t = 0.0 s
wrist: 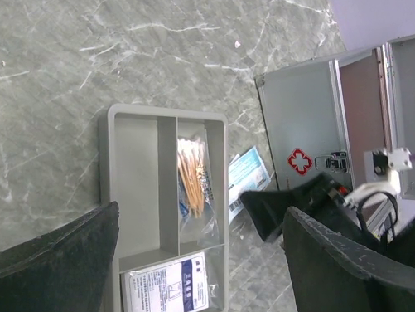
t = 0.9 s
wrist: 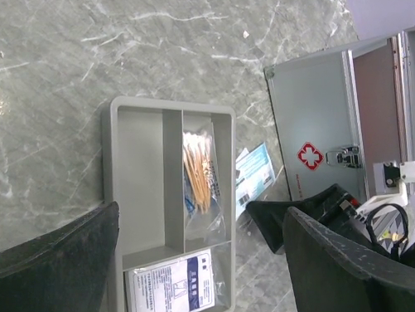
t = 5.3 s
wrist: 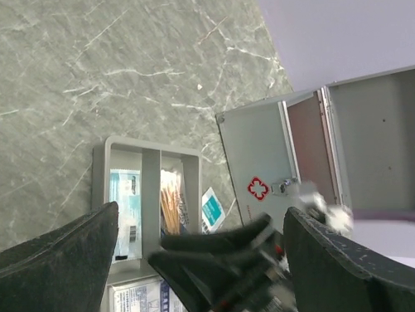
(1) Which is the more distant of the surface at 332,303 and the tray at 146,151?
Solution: the tray at 146,151
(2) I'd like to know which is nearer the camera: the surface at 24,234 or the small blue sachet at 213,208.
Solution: the surface at 24,234
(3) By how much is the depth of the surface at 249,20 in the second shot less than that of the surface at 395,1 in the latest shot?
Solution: 4.8 inches
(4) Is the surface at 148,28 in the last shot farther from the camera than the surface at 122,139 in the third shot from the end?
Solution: yes
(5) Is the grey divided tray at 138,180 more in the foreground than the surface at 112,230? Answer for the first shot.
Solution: no
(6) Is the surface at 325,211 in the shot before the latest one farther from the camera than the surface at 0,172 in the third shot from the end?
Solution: yes
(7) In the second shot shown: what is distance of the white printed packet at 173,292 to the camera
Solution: 12.6 inches
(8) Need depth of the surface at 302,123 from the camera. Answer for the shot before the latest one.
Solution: 16.6 inches
